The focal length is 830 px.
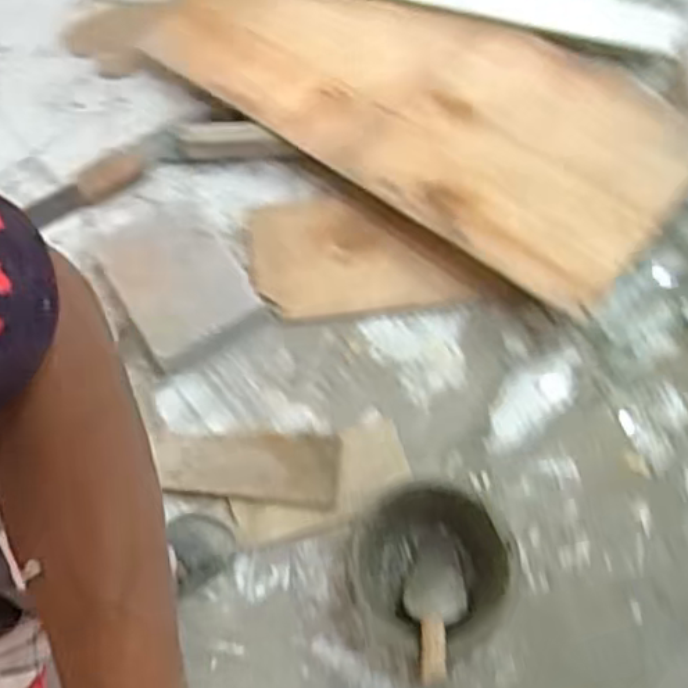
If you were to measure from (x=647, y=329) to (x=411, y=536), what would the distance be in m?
0.516

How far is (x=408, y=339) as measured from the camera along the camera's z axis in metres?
1.376

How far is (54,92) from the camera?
1.539m

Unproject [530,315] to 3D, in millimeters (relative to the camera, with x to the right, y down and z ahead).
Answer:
(308, -47, 1377)

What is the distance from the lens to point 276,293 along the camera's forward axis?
1413 millimetres

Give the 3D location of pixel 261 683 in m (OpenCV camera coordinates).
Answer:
(-0.118, 0.485, 1.190)

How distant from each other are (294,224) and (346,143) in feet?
0.550

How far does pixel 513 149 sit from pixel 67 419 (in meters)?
1.200

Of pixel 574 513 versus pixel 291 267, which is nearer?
pixel 574 513

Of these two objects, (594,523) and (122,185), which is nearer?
(594,523)

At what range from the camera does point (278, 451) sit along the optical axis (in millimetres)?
1279

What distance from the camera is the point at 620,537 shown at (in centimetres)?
124.9

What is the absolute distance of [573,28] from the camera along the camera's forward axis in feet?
5.090

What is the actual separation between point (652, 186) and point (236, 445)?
31.71 inches

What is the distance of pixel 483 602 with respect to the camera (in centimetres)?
112.1

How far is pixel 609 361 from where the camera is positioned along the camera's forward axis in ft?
4.451

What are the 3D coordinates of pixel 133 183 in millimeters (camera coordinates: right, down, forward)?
(-367, -280, 1458)

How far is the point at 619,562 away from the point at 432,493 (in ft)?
1.039

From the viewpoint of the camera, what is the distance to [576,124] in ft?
4.721

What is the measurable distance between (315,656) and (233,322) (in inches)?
20.33

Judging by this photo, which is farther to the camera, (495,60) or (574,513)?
(495,60)
